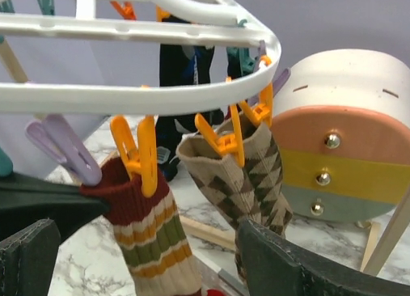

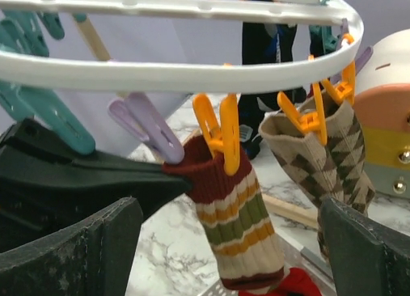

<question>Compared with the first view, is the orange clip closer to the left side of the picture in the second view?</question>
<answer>no</answer>
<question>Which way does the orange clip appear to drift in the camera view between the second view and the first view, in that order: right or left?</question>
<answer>left</answer>
